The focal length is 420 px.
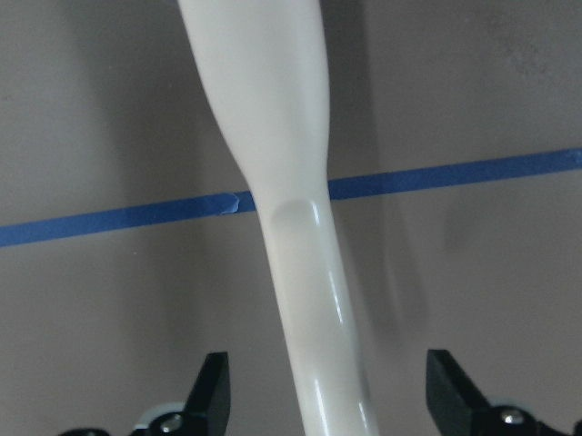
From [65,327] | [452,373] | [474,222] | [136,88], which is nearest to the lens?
[452,373]

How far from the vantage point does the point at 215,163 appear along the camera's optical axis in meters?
0.19

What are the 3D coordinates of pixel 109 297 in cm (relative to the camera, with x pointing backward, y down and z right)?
(-21.0, 3.9, -9.2)

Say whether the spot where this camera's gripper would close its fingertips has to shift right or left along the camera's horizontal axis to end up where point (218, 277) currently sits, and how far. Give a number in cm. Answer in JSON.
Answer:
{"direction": "left", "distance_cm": 4.9}

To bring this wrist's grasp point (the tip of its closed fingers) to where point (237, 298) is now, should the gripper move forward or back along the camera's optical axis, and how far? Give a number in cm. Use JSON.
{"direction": "forward", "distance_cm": 5.1}

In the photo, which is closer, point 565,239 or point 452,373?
point 452,373

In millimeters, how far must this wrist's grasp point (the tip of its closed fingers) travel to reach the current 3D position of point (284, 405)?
90

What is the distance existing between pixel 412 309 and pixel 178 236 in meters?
0.12

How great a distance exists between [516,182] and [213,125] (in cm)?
13.7

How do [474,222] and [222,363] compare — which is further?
[474,222]

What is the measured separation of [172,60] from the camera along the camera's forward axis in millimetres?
171

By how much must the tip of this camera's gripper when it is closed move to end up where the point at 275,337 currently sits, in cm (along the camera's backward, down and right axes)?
(-5.9, 0.4, -2.2)

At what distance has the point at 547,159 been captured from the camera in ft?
0.61

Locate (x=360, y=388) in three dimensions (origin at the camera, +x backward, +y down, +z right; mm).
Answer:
(-143, 57, 23)

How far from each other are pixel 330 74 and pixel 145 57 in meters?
0.07

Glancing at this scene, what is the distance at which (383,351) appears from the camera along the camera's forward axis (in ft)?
0.73

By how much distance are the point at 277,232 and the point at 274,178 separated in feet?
0.06

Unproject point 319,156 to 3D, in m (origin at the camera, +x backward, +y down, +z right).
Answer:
(-0.132, -0.020, 0.008)

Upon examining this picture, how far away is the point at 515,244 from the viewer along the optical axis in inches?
7.91

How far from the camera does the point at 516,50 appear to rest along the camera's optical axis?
17.0 cm

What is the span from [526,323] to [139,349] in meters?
0.20

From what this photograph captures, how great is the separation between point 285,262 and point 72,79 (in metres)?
0.12

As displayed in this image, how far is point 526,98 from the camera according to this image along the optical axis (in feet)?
0.58

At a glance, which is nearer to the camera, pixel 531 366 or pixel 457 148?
pixel 457 148

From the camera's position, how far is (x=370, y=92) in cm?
17.6

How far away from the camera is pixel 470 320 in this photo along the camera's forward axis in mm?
216

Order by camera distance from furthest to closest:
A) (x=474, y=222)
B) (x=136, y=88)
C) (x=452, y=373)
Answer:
1. (x=474, y=222)
2. (x=136, y=88)
3. (x=452, y=373)
